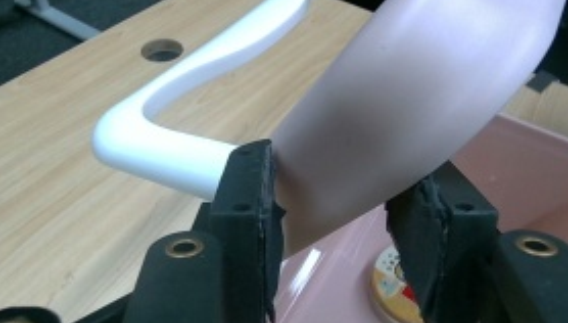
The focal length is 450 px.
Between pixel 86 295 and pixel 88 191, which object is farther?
pixel 88 191

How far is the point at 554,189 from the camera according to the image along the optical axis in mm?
295

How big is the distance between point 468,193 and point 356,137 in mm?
24

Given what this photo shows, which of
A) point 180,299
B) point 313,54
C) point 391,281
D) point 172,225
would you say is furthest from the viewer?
point 313,54

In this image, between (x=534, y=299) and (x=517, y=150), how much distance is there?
26.8 centimetres

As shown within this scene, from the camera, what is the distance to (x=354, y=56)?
87 mm

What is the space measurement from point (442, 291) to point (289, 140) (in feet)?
0.150

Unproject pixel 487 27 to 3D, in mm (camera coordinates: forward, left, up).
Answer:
(81, -37, 24)

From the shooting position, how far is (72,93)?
48.5 cm

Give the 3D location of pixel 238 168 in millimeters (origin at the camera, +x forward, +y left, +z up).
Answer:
(97, 10, -2)

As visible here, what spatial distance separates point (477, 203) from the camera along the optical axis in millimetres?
81

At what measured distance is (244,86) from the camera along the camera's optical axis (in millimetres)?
507

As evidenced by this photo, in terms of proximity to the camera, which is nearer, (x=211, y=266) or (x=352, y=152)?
(x=211, y=266)

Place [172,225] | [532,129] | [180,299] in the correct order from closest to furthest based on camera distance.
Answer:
[180,299]
[532,129]
[172,225]

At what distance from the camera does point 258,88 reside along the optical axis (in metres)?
0.504

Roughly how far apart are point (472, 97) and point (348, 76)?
0.077ft

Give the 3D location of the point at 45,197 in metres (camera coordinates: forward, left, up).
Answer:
(0.389, 0.205, -0.031)

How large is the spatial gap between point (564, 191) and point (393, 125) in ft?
0.883

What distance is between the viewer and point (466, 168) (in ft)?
1.054

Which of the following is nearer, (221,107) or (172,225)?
(172,225)

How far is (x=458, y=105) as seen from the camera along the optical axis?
82mm

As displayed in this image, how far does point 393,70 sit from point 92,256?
0.331 meters

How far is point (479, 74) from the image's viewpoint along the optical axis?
8.1cm
